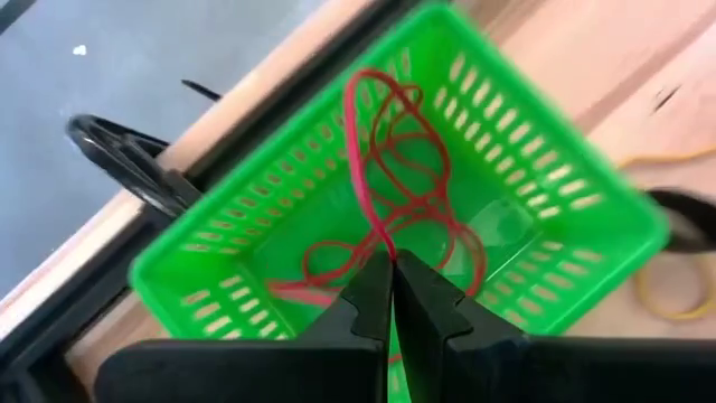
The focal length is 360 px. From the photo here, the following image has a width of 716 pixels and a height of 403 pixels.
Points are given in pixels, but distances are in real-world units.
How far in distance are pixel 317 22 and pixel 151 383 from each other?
18.3 cm

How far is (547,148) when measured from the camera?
0.129 meters

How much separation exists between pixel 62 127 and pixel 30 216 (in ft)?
1.004

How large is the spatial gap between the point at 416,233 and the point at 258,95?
10.6 centimetres

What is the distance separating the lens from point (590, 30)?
0.577 feet

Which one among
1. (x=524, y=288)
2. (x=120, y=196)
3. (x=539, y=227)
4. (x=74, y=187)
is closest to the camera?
(x=524, y=288)

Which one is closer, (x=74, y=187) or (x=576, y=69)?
(x=576, y=69)

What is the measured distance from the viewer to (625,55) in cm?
17.3

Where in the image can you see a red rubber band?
(385, 168)

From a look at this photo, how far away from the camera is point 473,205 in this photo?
0.174m

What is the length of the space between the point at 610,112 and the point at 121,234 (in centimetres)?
24.1

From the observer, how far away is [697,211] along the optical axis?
6.18 inches

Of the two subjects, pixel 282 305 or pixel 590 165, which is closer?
pixel 590 165

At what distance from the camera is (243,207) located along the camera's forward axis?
145 mm

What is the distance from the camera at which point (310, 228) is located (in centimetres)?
18.0

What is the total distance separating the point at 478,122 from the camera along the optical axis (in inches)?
5.97

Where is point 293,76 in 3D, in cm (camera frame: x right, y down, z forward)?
(-3.1, -6.0, 17.0)

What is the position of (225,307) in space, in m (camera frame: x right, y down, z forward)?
(-0.058, 0.044, 0.154)
